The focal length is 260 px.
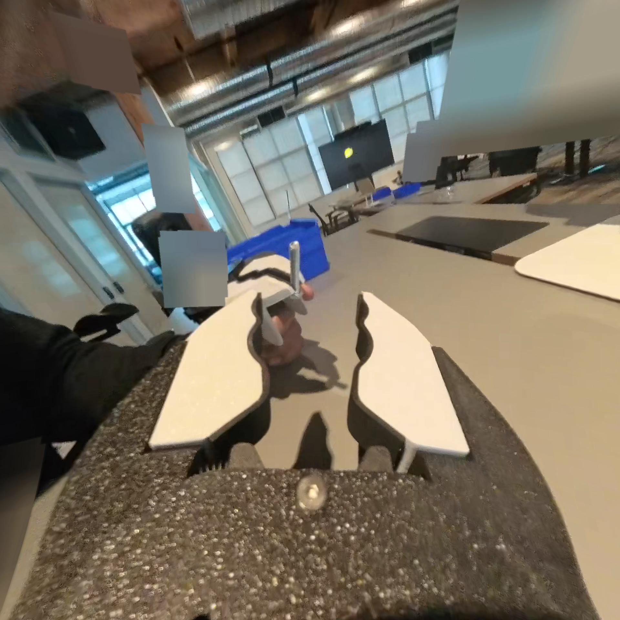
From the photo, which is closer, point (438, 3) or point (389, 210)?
point (389, 210)

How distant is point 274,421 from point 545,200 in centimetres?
464.1

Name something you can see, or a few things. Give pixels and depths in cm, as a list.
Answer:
- grey table (419, 302): 31.1 cm

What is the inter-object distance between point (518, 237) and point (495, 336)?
0.22 metres

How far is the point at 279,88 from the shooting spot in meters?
4.45

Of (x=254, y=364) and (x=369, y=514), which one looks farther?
(x=254, y=364)

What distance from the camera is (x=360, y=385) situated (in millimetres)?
75

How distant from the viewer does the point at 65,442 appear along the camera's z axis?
34.5cm

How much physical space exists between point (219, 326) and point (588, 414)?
206mm

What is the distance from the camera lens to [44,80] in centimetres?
223.0

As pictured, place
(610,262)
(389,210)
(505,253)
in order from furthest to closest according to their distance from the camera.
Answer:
(389,210)
(505,253)
(610,262)

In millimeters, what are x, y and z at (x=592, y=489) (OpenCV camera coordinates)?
(133, 84, 122)

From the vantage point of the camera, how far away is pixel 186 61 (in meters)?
3.53

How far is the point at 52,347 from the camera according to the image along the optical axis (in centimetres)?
33.1

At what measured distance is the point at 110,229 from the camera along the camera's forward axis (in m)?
3.67

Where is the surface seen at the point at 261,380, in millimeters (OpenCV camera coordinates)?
(-14, 20, 76)

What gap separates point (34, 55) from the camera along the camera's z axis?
6.980 feet

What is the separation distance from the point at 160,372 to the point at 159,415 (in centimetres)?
1.6
